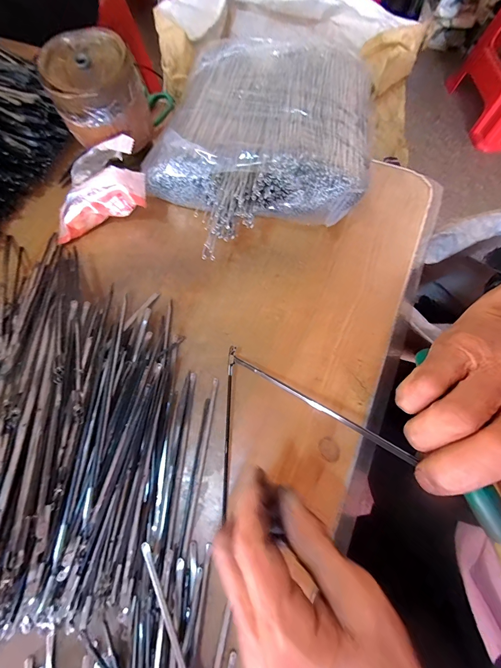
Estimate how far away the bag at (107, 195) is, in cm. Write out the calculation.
Edges: (132, 138), (59, 243)
Physical span ≈ 13.8 cm
Span in pixels = sqrt((132 - 59)^2 + (243 - 138)^2) = 128 px
Focal length ≈ 300 px
Distance from the camera = focal length * physical span / span in pixels = 300 * 13.8 / 128 = 32.3 cm
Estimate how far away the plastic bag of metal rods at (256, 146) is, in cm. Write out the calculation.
Edges: (142, 165), (369, 164)
Physical span ≈ 24.8 cm
Span in pixels = sqrt((369 - 142)^2 + (165 - 164)^2) = 227 px
Distance from the camera = focal length * physical span / span in pixels = 300 * 24.8 / 227 = 32.8 cm
